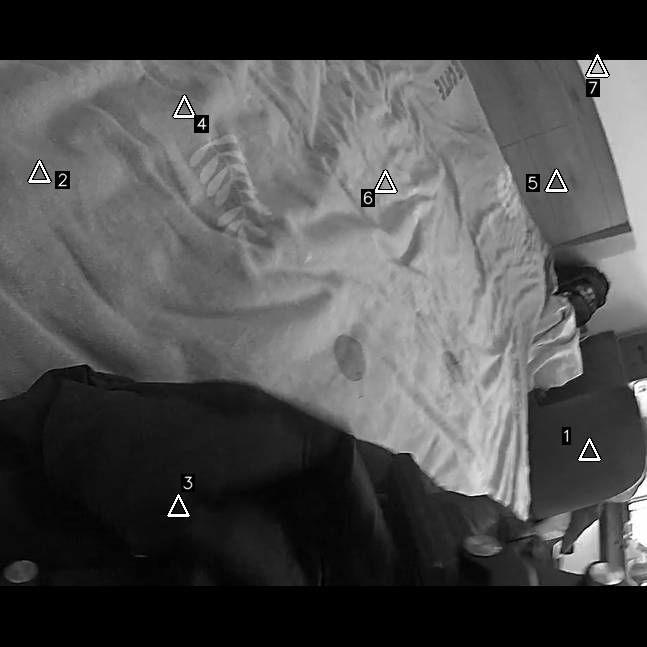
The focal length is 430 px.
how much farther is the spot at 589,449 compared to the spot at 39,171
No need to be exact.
104 cm, approximately.
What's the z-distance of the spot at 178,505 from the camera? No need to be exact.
Roughly 8 cm.
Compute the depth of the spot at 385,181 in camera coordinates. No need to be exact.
The spot at 385,181 sits about 55 cm away.
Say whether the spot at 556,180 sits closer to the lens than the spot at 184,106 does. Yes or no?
no
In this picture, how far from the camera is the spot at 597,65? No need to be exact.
The spot at 597,65 sits about 102 cm away.
